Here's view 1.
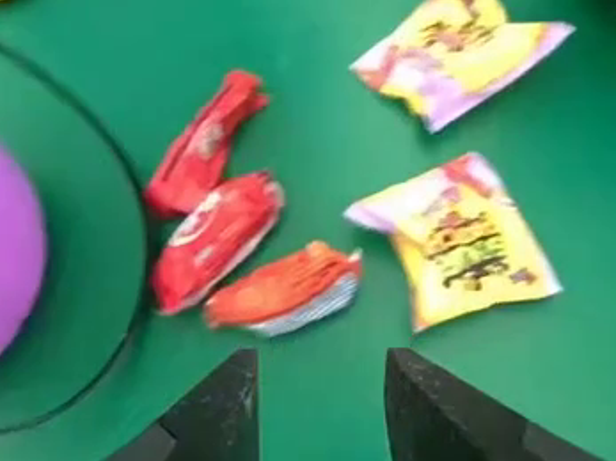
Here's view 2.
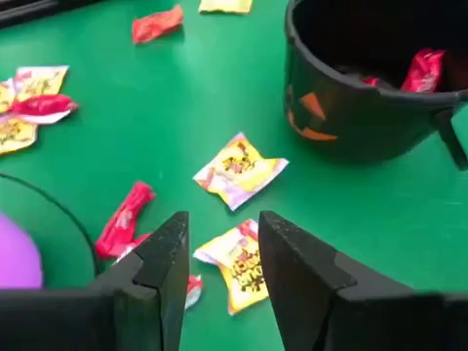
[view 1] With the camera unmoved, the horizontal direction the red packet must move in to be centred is right.
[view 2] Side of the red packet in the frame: right.
